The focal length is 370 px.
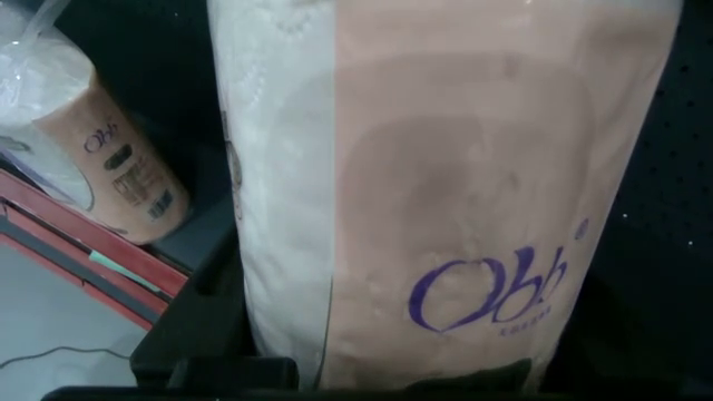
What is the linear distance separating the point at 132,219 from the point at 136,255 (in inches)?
2.92

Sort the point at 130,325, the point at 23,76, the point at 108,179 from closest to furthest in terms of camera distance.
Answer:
the point at 23,76
the point at 108,179
the point at 130,325

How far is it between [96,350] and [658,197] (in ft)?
4.54

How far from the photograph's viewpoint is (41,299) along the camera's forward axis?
1147 millimetres

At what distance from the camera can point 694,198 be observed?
380 millimetres

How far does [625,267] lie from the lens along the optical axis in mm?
415

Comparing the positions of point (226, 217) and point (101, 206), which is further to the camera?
point (226, 217)

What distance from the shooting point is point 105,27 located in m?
0.54

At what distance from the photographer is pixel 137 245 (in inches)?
15.33

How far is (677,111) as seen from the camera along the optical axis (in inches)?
13.35

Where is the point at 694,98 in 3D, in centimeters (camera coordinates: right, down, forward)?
(30.5, -9.1, 32.7)

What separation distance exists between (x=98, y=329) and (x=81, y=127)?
3.759 ft

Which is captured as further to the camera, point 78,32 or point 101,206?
point 78,32

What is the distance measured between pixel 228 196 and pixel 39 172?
17.1 centimetres

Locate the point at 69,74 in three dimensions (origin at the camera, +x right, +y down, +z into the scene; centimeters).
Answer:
(-18.9, -8.3, 24.0)

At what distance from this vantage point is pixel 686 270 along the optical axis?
409 millimetres

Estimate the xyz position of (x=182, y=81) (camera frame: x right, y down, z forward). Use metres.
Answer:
(-0.241, -0.164, 0.505)

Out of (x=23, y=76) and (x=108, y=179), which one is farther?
(x=108, y=179)

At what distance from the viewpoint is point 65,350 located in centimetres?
108.5

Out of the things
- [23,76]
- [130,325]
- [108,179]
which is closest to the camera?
[23,76]

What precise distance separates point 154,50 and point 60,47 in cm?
30.9

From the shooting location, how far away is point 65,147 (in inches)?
9.70

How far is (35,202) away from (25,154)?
0.21 m
